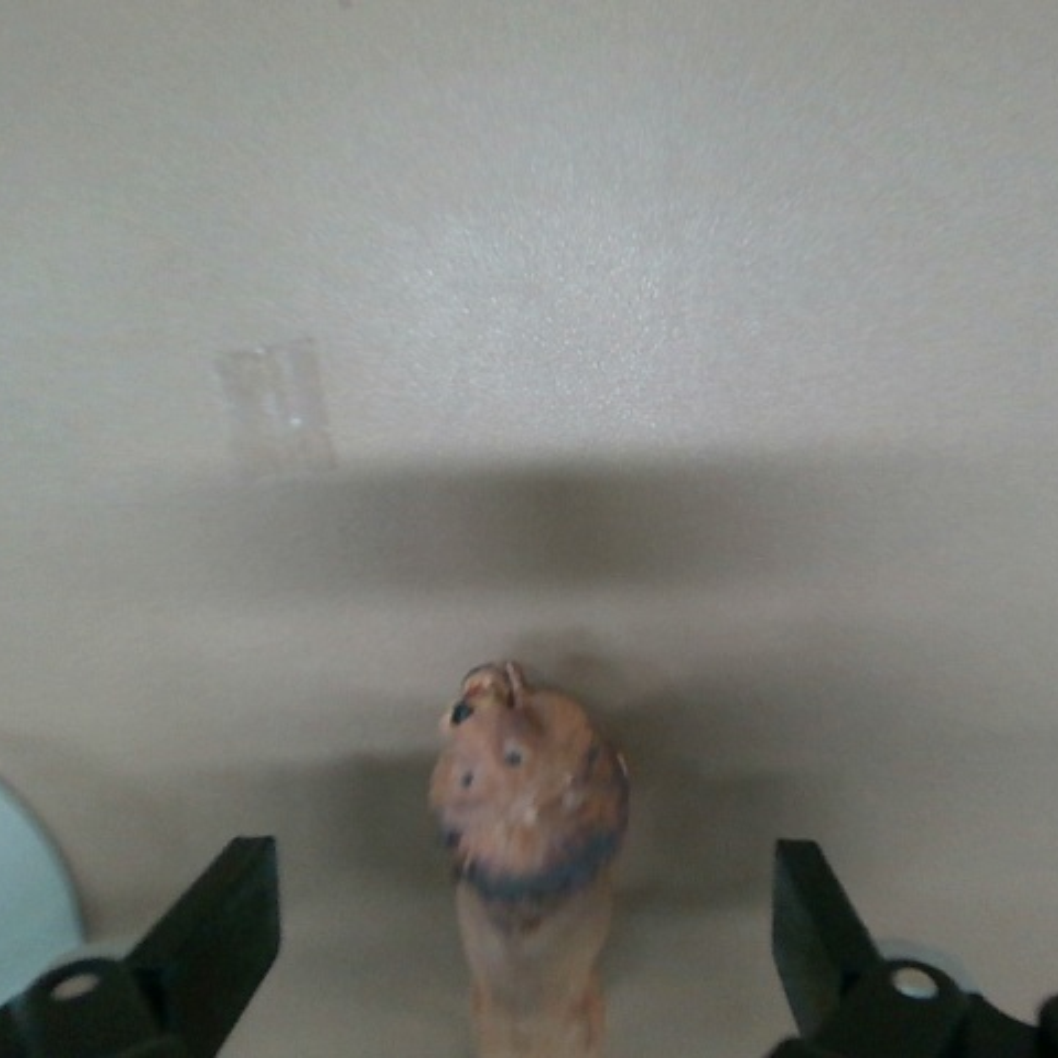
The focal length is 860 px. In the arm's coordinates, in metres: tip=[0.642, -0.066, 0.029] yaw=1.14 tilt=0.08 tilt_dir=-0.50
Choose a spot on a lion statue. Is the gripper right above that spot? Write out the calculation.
Lion statue: pixel (527, 829)
Where the gripper would land: (528, 861)
Gap right in the picture ≈ 0.002 m
Gap up in the picture ≈ 0.022 m
Picture right, in the arm's axes = (cos(yaw), sin(yaw)) = (cos(1.14), sin(1.14)) = (0.418, 0.909)
Picture up, in the arm's axes = (-sin(yaw), cos(yaw)) = (-0.909, 0.418)
Move = gap right × picture right + gap up × picture up = 0.002 × (0.418, 0.909) + 0.022 × (-0.909, 0.418) = (-0.019, 0.011) m
Target = tip + move = (0.642, -0.066) + (-0.019, 0.011) = (0.623, -0.055) m
Distance to move = √((-0.019)² + 0.011²) = 0.022 m
Lined up (within 0.02 m)? 0.022 ≥ 0.02, so no
